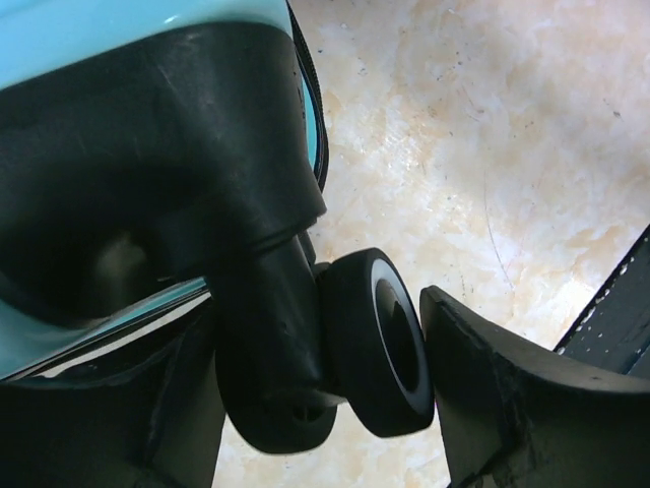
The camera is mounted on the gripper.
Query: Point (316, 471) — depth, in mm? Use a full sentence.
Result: The photo places point (316, 471) at a depth of 330 millimetres.
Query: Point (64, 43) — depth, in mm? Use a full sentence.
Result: The photo places point (64, 43) at a depth of 80 millimetres.
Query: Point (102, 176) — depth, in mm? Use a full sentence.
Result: The photo places point (102, 176) at a depth of 87 millimetres.
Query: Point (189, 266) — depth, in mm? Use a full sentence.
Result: The photo places point (189, 266) at a depth of 96 millimetres.
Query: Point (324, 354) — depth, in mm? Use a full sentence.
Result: The photo places point (324, 354) at a depth of 105 millimetres.
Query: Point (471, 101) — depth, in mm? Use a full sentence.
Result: The photo places point (471, 101) at a depth of 313 millimetres.
